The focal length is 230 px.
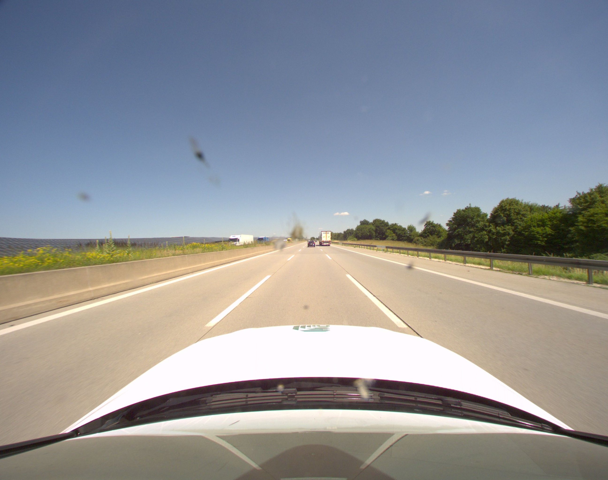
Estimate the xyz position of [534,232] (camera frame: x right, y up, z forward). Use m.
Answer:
(38.30, 1.06, 38.57)

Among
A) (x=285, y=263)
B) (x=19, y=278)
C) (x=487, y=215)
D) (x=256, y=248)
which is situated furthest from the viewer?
(x=487, y=215)

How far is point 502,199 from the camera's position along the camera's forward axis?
46.9m

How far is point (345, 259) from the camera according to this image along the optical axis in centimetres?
1787

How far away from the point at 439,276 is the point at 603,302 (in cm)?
432

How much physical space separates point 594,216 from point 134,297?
1611 inches

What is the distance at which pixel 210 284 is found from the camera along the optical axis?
8.23 meters

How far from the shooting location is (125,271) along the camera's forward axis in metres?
7.62

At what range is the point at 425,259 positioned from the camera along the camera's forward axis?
54.7 feet

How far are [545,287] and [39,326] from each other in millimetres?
12593

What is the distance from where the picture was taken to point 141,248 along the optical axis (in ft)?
31.0

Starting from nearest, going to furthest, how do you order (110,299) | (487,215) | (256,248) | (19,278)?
(19,278)
(110,299)
(256,248)
(487,215)

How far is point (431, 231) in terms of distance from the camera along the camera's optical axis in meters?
72.2

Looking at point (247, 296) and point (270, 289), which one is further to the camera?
point (270, 289)

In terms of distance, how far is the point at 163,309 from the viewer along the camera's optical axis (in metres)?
5.29

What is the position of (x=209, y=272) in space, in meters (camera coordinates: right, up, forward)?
(-5.00, -1.72, 11.51)

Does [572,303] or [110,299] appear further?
[110,299]

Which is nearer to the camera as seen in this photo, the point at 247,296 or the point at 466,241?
the point at 247,296

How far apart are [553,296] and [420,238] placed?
73.4m

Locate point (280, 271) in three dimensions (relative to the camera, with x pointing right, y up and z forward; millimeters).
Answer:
(-1390, -1654, 11602)

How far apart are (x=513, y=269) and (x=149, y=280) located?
15658 mm

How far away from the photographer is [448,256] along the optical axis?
17104mm

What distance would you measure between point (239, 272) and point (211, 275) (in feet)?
4.22
